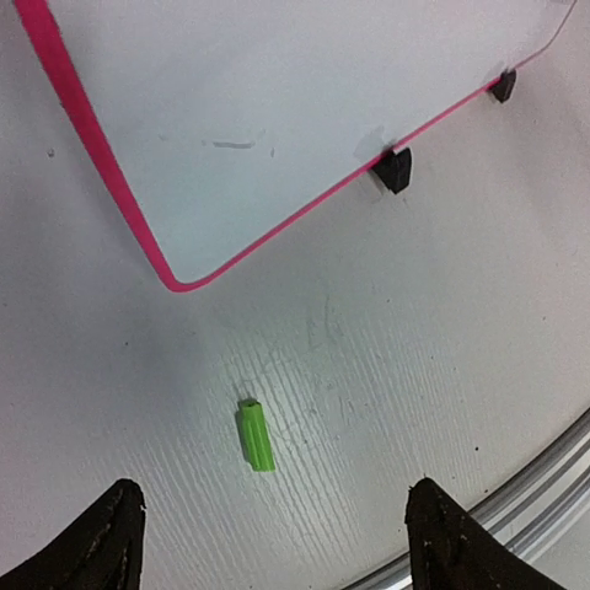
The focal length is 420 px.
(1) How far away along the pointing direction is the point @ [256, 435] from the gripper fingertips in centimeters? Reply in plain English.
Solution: About 10.6 cm.
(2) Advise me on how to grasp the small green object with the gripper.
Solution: Close the fingers across its narrow sides.
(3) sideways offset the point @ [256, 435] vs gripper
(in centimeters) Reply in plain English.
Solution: Roughly 1.4 cm to the left for the point @ [256, 435].
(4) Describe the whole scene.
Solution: A small, ridged green piece lies on a pale, scuffed surface between two dark gripper fingers. Above it is a white panel with a pink border and two black pieces along one edge. Shiny metallic strips run across the lower right corner.
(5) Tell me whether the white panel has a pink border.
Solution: Yes, it does.
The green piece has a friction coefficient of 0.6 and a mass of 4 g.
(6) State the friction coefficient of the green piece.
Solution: The green piece has a friction coefficient of 0.6.
